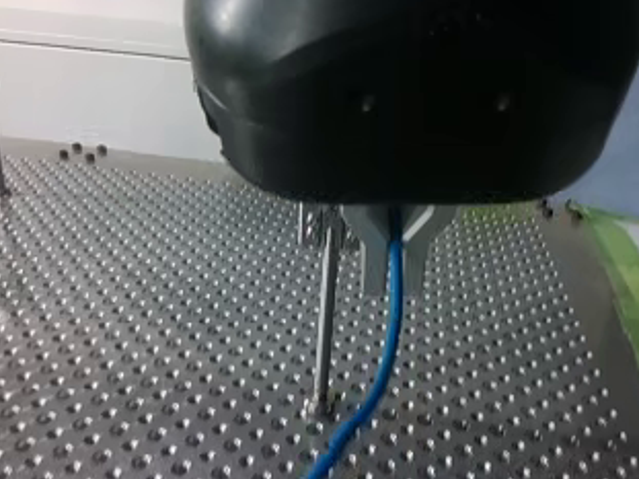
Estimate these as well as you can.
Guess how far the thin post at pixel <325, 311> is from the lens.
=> Approximately 0.323 metres
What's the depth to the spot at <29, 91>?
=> Approximately 1.209 metres
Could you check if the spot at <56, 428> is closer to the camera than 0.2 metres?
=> No
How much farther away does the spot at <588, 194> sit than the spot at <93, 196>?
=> Approximately 0.177 metres
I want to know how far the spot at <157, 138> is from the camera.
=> Approximately 1.213 metres
